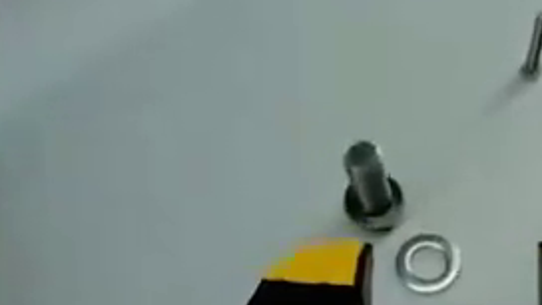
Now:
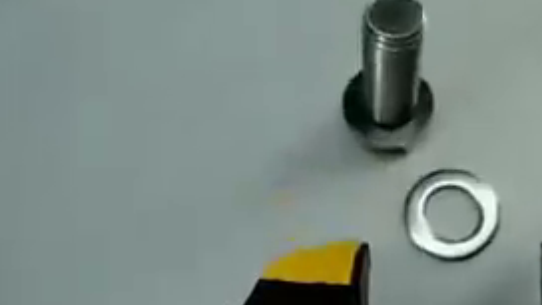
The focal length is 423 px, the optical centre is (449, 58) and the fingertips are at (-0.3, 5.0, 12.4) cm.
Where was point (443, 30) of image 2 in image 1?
[404, 139]
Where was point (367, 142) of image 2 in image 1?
[364, 226]
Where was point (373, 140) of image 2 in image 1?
[367, 224]
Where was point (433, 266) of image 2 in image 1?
[419, 299]
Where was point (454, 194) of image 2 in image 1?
[428, 251]
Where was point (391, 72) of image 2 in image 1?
[369, 184]
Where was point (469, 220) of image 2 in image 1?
[440, 266]
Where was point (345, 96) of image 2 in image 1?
[343, 200]
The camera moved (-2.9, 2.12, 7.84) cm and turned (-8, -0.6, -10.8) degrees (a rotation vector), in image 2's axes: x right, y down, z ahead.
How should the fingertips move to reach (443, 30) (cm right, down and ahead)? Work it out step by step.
In image 1: (404, 139)
Lens distortion: small
Without the rotation = (404, 139) rotated by (8, 0.6, 10.8) degrees = (400, 70)
Shift in x = 400 − 443 = -43 px
Pixels from centre = 400 − 449 = -49 px
Depth = (focal length × move right − pixels from centre × move ahead) ÷ shift = (423 × (-2.9) − (-49) × 7.84) ÷ (-43) = (-1226.7 − (-384.16)) ÷ (-43) = -842.54 ÷ (-43) = 19.6 cm
Right of the camera = (x − centre x) × depth ÷ focal length = (443 − 449) × 19.6 ÷ 423 = -0.3 cm
Down from the camera = (y − centre y) × depth ÷ focal length = (30 − 58) × 19.6 ÷ 423 = -1.3 cm
From the fingertips = (right, down, depth) − fingertips = (-0.3, -1.3, 19.6) − (-0.3, 5.0, 12.4) = (0.0, -6.3, 7.2) cm
Is that point where the fingertips would close? no
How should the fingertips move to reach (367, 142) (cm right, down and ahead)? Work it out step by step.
In image 1: (364, 226)
Lens distortion: too large to triangulate
Depth ≈ 15.1 cm
Right of the camera = (x − centre x) × depth ÷ focal length = (367 − 449) × 15.1 ÷ 423 = -2.9 cm
Down from the camera = (y − centre y) × depth ÷ focal length = (142 − 58) × 15.1 ÷ 423 = 3.0 cm
From the fingertips = (right, down, depth) − fingertips = (-2.9, 3.0, 15.1) − (-0.3, 5.0, 12.4) = (-2.6, -2.0, 2.7) cm
Is that point where the fingertips would close? no
